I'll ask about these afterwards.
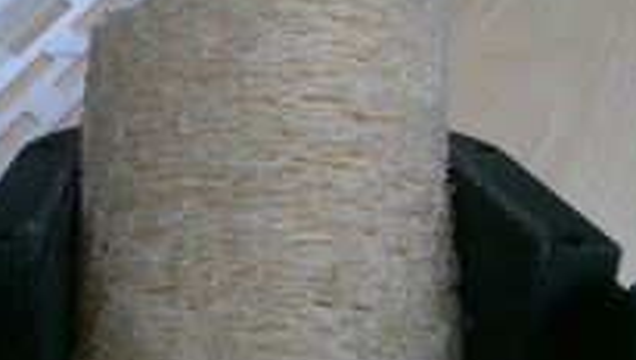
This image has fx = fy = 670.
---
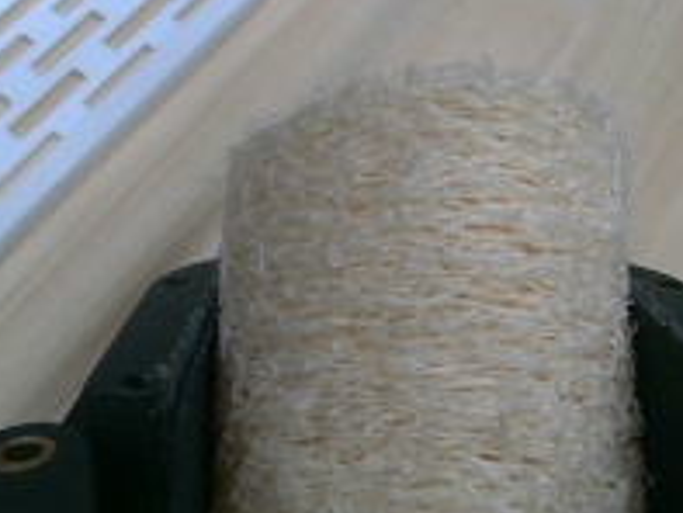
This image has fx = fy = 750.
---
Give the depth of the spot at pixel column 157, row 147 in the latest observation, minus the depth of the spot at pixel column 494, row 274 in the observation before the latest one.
9.4 centimetres

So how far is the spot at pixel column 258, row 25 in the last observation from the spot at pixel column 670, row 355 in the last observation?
about 14.3 centimetres

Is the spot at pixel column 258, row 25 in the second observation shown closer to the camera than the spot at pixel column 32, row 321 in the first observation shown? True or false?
false

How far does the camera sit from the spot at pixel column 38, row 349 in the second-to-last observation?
about 6.7 centimetres

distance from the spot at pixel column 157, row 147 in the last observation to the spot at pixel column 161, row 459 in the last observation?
about 11.9 centimetres

